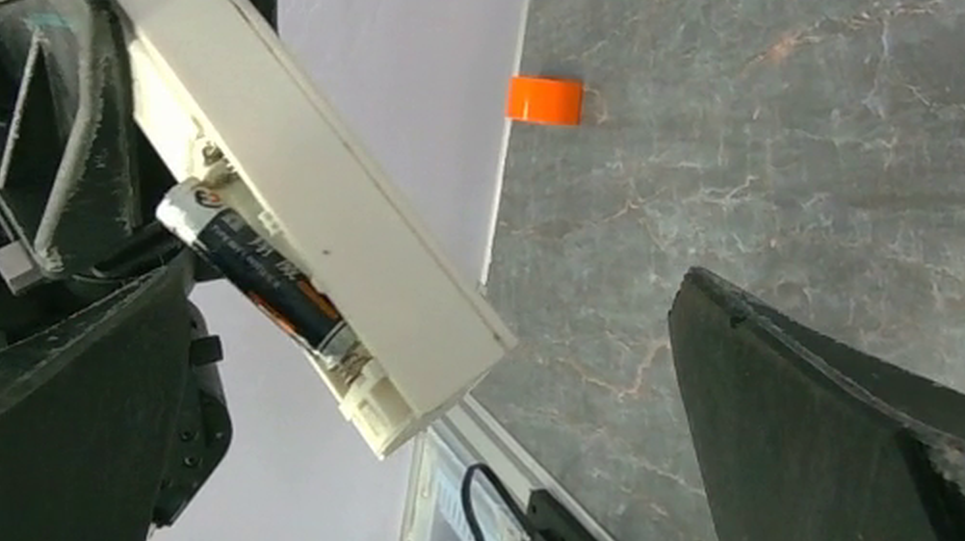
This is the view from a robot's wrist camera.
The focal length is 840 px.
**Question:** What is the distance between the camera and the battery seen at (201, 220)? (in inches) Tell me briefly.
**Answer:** 5.7 in from the camera.

